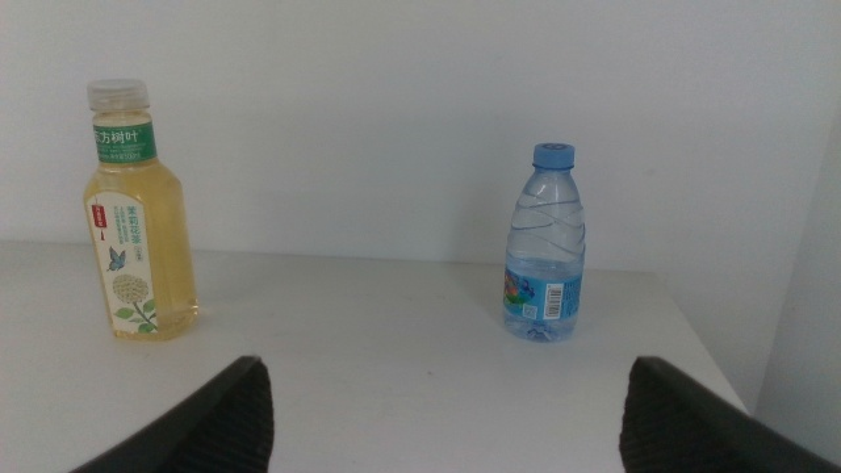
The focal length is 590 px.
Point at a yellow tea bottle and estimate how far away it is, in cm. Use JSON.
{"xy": [136, 217], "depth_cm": 44.6}
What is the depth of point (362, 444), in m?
0.38
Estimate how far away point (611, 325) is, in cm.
53.8
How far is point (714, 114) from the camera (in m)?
0.58
